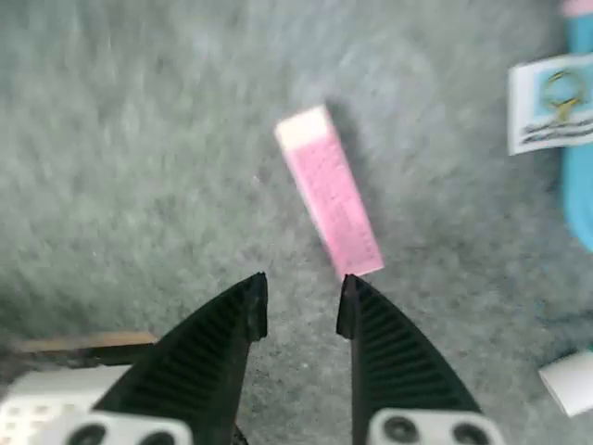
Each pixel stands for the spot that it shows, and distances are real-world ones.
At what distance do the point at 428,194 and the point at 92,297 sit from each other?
13.6cm

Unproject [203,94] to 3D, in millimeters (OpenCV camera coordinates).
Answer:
(-34, -42, 138)

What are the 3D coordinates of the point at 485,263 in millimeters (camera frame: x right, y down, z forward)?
(70, 16, 164)

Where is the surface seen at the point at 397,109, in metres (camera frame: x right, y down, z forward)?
(0.031, -0.038, 0.141)

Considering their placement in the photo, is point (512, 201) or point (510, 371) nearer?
point (512, 201)

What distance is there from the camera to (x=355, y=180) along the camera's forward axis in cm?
15.0

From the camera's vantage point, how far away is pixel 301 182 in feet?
0.469

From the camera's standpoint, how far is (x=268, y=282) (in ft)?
0.541

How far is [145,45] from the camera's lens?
132 mm

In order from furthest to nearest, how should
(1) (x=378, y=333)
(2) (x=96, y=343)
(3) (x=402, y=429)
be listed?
(2) (x=96, y=343) → (1) (x=378, y=333) → (3) (x=402, y=429)

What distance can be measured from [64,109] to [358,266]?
0.377 feet

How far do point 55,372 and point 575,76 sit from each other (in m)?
0.223

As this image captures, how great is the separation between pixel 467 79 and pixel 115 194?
0.418ft

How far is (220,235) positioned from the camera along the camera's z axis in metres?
0.157

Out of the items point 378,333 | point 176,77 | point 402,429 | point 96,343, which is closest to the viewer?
point 402,429

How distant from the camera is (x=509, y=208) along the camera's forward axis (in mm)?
155

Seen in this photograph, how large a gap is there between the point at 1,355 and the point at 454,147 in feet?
0.645

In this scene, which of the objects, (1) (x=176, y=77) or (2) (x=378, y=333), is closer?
(2) (x=378, y=333)

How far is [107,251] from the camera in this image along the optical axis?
0.159m

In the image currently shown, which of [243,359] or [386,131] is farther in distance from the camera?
[386,131]

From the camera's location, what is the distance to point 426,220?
6.16 inches

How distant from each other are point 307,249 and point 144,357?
0.263ft

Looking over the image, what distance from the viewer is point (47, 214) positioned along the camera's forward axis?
15.3 cm
